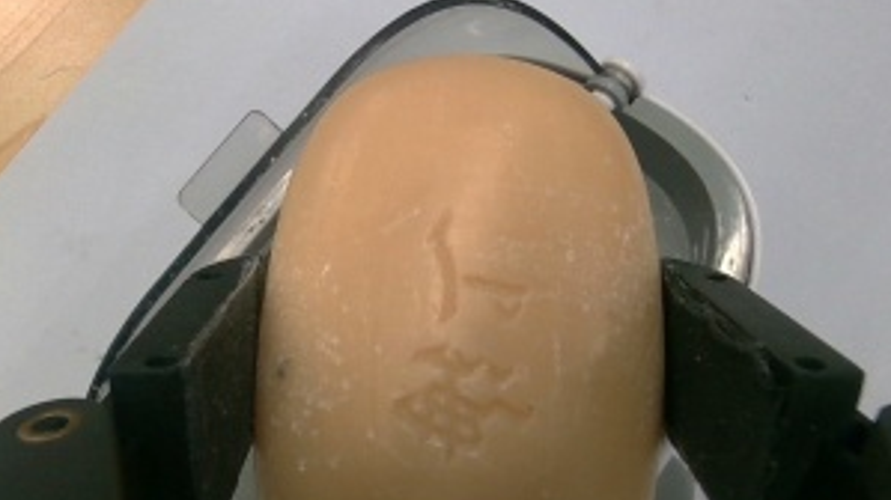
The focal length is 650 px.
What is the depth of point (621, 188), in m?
0.095
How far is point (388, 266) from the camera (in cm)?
8.4
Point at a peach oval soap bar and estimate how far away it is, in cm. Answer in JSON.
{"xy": [460, 379], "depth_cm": 8.0}
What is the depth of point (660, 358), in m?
0.095
